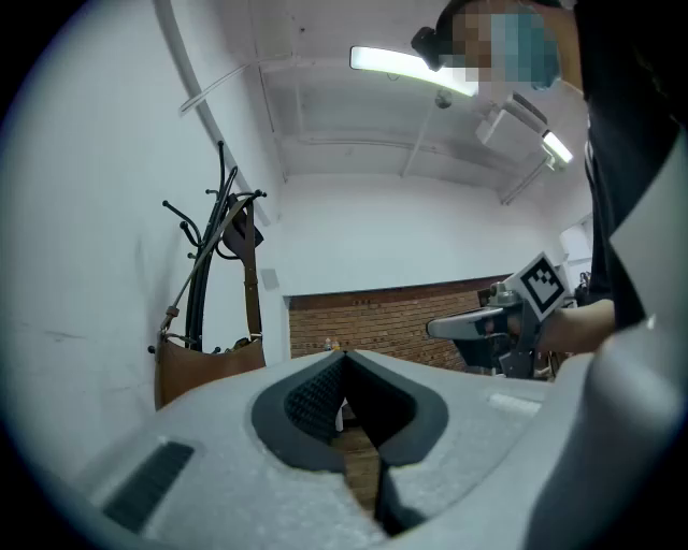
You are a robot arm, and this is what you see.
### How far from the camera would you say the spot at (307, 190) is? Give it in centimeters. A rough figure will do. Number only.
204

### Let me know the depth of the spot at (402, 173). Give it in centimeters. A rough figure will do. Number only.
223

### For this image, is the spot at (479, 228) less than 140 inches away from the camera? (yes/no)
yes

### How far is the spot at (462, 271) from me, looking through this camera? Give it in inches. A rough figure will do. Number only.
72

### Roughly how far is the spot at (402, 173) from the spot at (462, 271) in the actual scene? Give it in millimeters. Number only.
1707

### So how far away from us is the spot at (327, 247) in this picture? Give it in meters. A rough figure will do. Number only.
1.80

